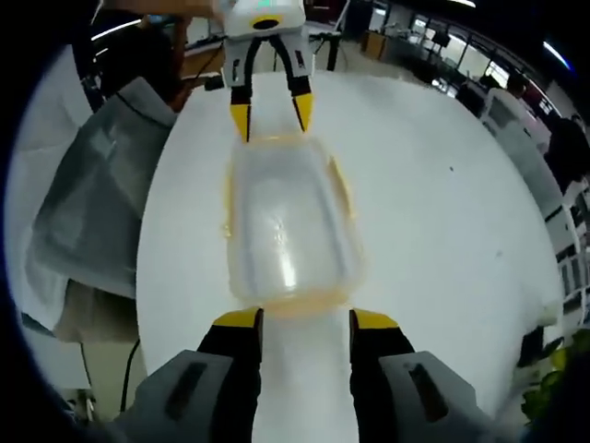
If you stretched a string from the spot at 336,261 straight to the spot at 242,250, how long would it be? -> About 4.3 inches.
Can you tell me which is farther away, the spot at 366,139 or the spot at 336,261? -> The spot at 366,139.
Give the depth of the spot at 200,286 relative to the camera. -> About 7.8 inches.
How far does the spot at 137,258 lie from the point of view of this shot? -> About 8.1 inches.
